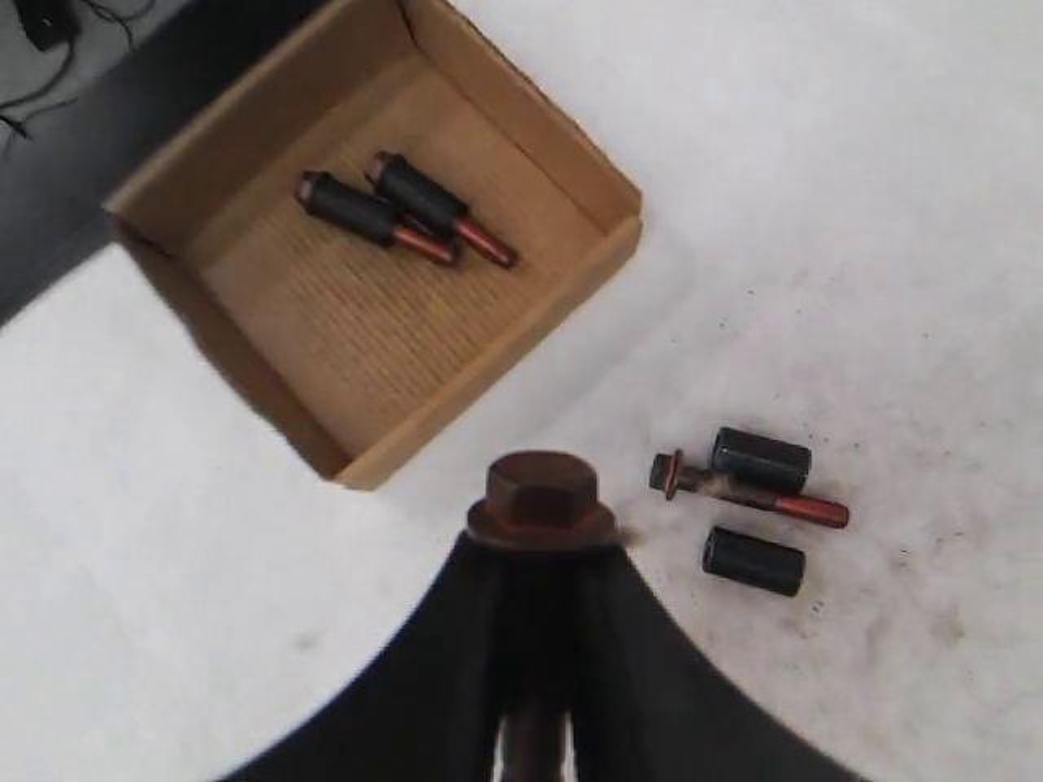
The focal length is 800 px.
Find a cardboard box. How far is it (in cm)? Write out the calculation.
Position in the image: (491, 367)
Opposite edges: (216, 367), (530, 81)
Apparent size = sqrt((530 - 216)^2 + (367 - 81)^2) = 425 px
Real size: about 18.1 cm
Distance = focal length * real size / apparent size = 800 * 18.1 / 425 = 34.1 cm
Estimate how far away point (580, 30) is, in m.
0.414
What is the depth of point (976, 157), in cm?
37.3
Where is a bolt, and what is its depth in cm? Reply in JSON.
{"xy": [541, 494], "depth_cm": 10.4}
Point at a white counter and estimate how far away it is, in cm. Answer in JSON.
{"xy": [913, 196], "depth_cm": 37.2}
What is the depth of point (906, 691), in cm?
32.1
